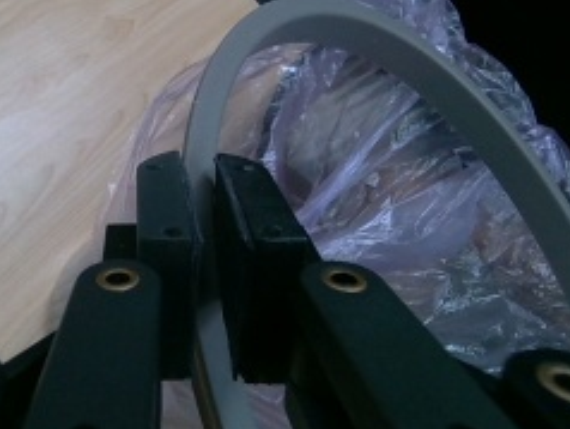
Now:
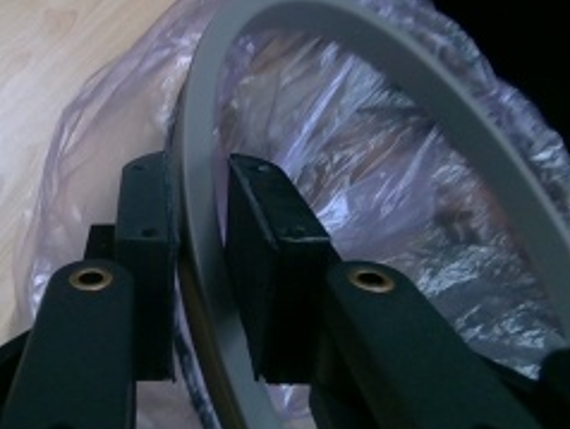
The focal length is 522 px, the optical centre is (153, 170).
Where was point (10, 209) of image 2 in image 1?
[57, 196]
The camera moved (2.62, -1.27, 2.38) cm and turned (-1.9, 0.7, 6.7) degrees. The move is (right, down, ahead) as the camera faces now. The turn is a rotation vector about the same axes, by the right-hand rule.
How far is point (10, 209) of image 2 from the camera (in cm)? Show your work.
In image 1: (57, 196)
Lens distortion: small
Without the rotation = (57, 196) rotated by (1.9, -0.7, -6.7) degrees = (53, 190)
Parallax in x = 53 - 10 = 43 px
Pixels from centre = 53 - 153 = -100 px
Depth = (focal length * move right - pixels from centre * move ahead) / parallax = (522 * 2.62 - (-100) * 2.38) / 43 = (1367.64 - (-238)) / 43 = 1605.64 / 43 = 37.3 cm
